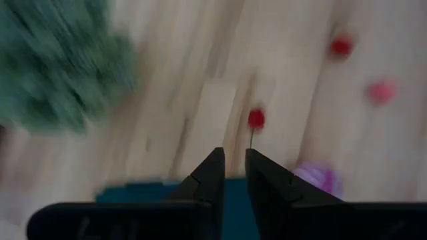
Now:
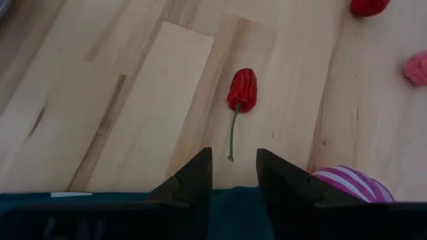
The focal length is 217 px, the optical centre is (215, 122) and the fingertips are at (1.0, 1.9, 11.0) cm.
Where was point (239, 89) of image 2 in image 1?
[253, 122]
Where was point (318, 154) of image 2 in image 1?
[306, 150]
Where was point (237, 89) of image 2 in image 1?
[252, 122]
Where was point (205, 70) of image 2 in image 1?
[232, 109]
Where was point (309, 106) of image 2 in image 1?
[299, 122]
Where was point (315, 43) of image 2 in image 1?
[303, 81]
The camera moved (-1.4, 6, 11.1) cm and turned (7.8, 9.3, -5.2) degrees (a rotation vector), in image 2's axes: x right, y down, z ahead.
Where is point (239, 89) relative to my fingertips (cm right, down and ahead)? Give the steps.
In image 1: (253, 122)
Lens distortion: small
Corrected for the turn = (253, 122) rotated by (-7.8, -9.3, 5.2) degrees = (216, 153)
Shift in y = 153 - 89 = 64 px
Pixels from centre = 153 - 122 = 31 px
Depth = (focal length · move down - pixels from centre · move ahead) / shift = (217 · 6 - 31 · 11.1) / 64 = (1302 - 344.1) / 64 = 957.9 / 64 = 15.0 cm
Right of the camera = (x - centre x) · depth / focal length = (239 - 215) · 15.0 / 217 = 1.7 cm
Down from the camera = (y - centre y) · depth / focal length = (89 - 122) · 15.0 / 217 = -2.3 cm
Offset = (right, down, depth) - fingertips = (1.7, -2.3, 15.0) - (1.0, 1.9, 11.0) = (0.7, -4.2, 4.0) cm
Between the fingers? no
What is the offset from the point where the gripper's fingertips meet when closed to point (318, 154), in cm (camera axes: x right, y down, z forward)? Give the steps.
In image 1: (306, 150)
Lens distortion: small
Corrected for the turn = (306, 150) rotated by (-7.8, -9.3, 5.2) degrees = (265, 185)
Shift in x = 265 - 318 = -53 px
Pixels from centre = 265 - 215 = 50 px
Depth = (focal length · move right - pixels from centre · move ahead) / shift = (217 · (-1.4) - 50 · 11.1) / (-53) = (-303.8 - 555) / (-53) = -858.8 / (-53) = 16.2 cm
Right of the camera = (x - centre x) · depth / focal length = (318 - 215) · 16.2 / 217 = 7.7 cm
Down from the camera = (y - centre y) · depth / focal length = (154 - 122) · 16.2 / 217 = 2.4 cm
Offset = (right, down, depth) - fingertips = (7.7, 2.4, 16.2) - (1.0, 1.9, 11.0) = (6.7, 0.5, 5.2) cm
Between the fingers? no
